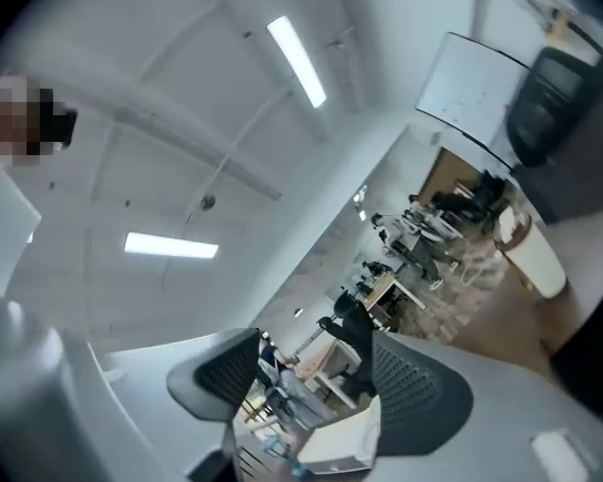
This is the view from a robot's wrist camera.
<question>What's the range from the camera to the spot at pixel (356,401) (feet)?</question>
<answer>About 4.6 ft.</answer>
<question>Give me the range from the camera to the spot at pixel (195,305). Answer in feet.</question>
<answer>About 12.6 ft.</answer>
<question>need distance the spot at pixel (319,344) to the spot at pixel (356,401)
Answer in feet.</question>
<answer>About 3.7 ft.</answer>
<question>Could you work out the distance between the spot at pixel (179,305) and the spot at pixel (259,201) (feet)?</question>
<answer>About 10.2 ft.</answer>
<question>Verify: the spot at pixel (179,305) has smaller depth from the camera than the spot at pixel (379,140). Answer yes or no.</question>
<answer>No.</answer>
<question>How far off is the spot at pixel (259,201) from whoever took this picture (feet)?</question>
<answer>About 10.8 ft.</answer>
<question>What's the camera's distance to the spot at pixel (319,344) (feet)?</question>
<answer>About 8.1 ft.</answer>
